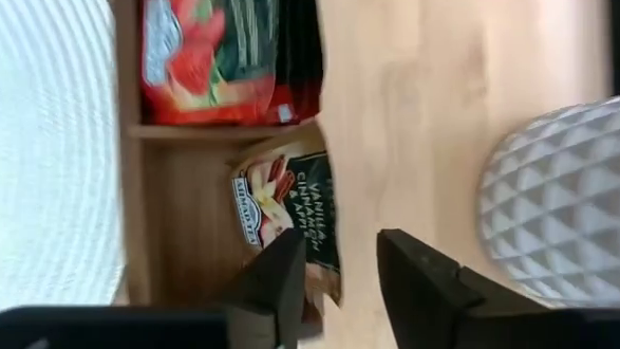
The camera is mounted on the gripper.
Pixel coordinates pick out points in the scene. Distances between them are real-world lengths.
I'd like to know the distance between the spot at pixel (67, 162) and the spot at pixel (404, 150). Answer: 18.0 centimeters
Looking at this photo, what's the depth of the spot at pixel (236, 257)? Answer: 18.0 centimeters
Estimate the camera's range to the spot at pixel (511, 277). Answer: 21.3 centimeters
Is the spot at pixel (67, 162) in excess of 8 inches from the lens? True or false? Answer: false
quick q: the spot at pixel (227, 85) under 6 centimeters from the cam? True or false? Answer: false
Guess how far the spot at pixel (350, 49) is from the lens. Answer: 20.2 centimeters
